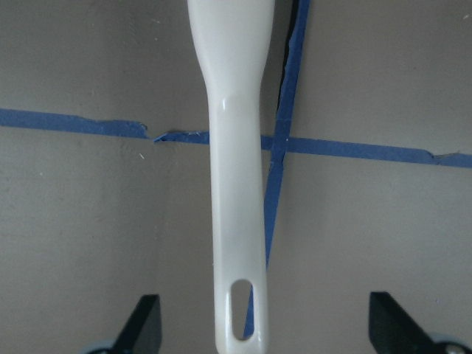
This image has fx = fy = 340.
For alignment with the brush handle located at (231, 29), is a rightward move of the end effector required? no
